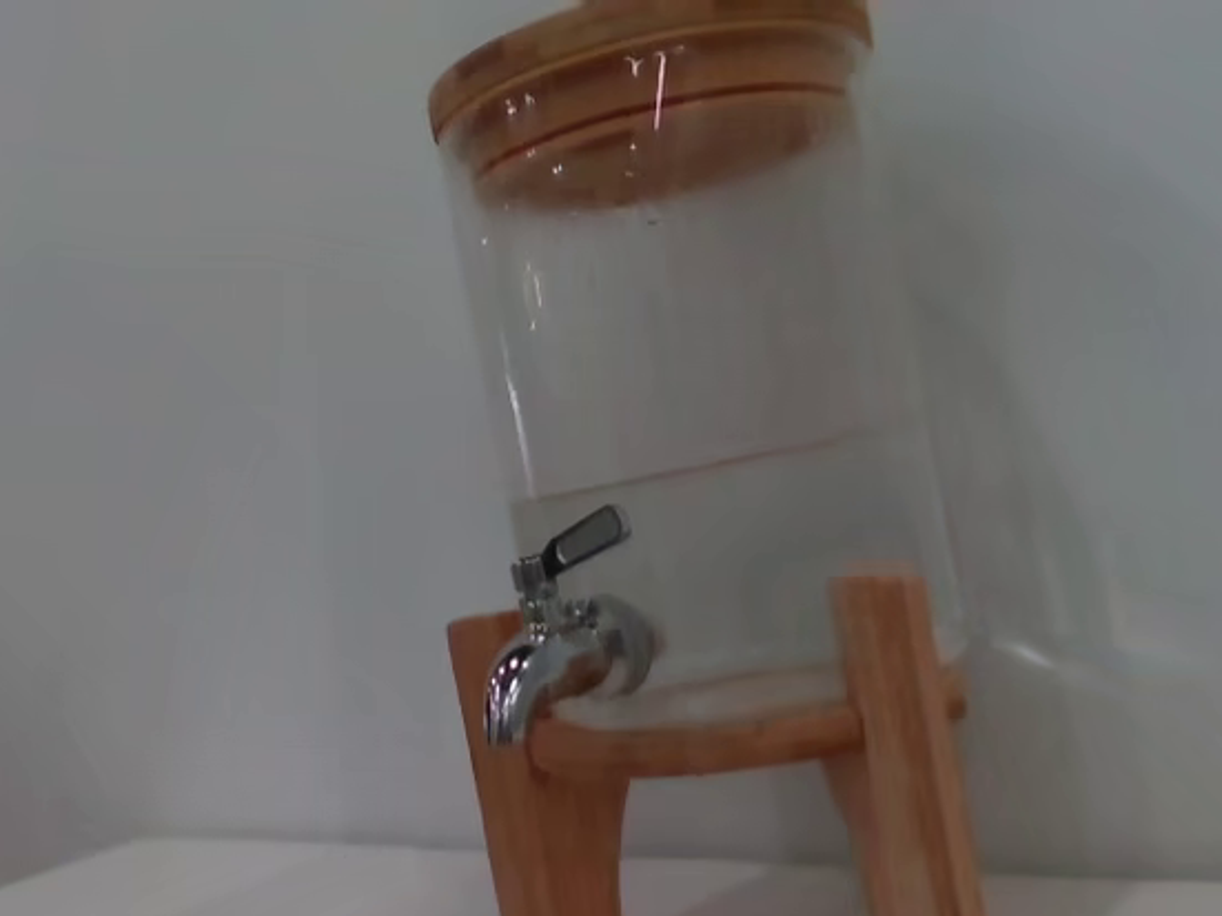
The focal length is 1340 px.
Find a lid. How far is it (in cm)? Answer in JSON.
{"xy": [615, 100], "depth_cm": 40.1}
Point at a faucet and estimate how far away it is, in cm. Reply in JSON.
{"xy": [577, 644], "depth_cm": 41.3}
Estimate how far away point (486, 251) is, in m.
0.451
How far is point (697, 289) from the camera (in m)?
0.416
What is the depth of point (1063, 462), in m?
0.504
